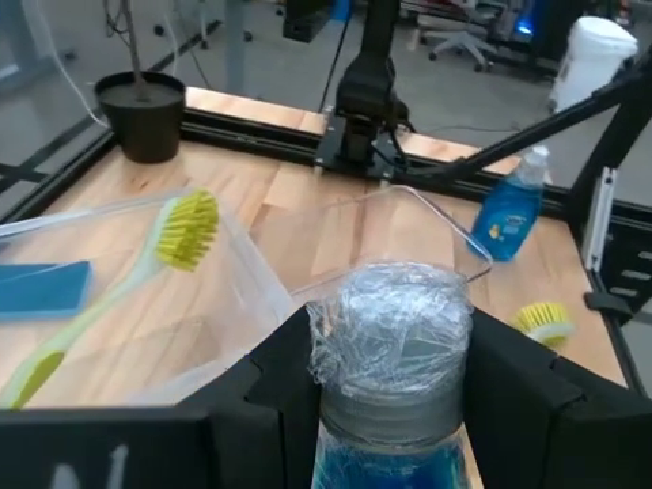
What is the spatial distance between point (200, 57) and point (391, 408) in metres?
3.24

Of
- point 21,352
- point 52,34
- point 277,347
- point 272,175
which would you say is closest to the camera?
point 277,347

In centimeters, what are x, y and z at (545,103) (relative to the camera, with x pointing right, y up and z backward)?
(168.5, 107.9, -328.1)

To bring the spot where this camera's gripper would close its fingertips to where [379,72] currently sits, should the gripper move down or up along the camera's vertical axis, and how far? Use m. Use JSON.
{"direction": "up", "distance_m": 0.254}

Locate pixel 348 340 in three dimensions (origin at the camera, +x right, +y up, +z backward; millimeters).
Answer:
(4, -18, -85)

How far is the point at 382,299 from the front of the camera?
0.09 metres

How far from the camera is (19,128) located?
2.18 meters

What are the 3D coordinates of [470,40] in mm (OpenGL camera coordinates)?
(1198, 1691, -3574)

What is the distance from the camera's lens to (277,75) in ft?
9.81

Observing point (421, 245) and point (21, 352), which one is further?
point (421, 245)

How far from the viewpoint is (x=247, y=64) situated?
3028 millimetres

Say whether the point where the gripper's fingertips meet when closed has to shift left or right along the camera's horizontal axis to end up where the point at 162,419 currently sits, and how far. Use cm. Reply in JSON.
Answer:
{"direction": "left", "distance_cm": 2.9}

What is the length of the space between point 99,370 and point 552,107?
3466 mm

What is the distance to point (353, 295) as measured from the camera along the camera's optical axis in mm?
89

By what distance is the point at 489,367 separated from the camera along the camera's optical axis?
7.7 cm

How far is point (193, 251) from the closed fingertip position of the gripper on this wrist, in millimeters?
274

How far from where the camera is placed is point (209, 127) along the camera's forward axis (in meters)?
0.75

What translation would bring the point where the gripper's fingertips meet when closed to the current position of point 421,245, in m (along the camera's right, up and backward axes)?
(0.117, 0.019, -0.498)

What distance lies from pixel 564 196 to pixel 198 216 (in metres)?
0.61

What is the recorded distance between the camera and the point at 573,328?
1.640ft

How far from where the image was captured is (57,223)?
0.35m

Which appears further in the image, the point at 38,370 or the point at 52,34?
the point at 52,34

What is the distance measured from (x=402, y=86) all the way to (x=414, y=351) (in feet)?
10.85

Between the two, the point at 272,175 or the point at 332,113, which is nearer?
the point at 272,175

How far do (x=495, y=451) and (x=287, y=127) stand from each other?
2.503ft

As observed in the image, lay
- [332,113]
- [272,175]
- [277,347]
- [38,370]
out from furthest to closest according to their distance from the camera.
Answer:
[332,113] → [272,175] → [38,370] → [277,347]

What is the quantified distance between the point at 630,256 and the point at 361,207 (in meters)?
0.46
